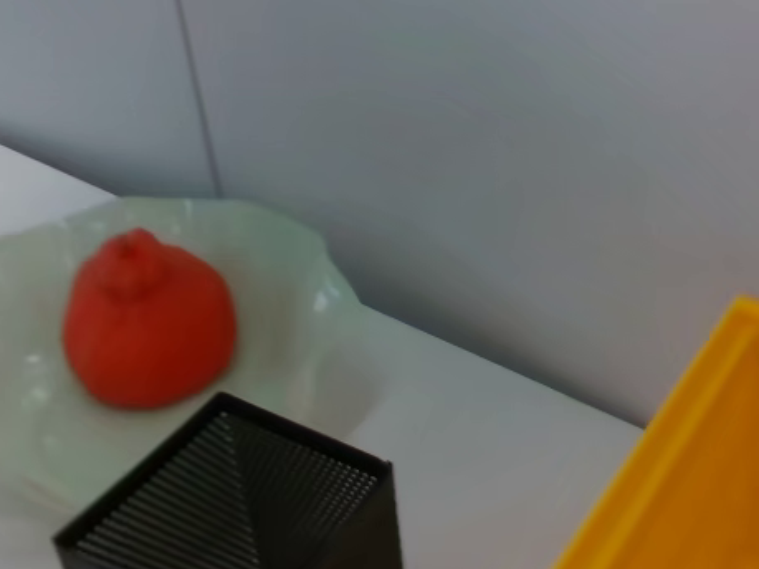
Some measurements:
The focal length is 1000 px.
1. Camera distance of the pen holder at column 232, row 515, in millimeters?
approximately 316 millimeters
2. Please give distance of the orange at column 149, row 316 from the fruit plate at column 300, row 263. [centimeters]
approximately 9.2 centimeters
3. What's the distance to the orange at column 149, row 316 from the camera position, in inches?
approximately 18.2 inches
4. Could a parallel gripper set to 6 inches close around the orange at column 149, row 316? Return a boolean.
true
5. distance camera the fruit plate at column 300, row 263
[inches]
approximately 20.9 inches
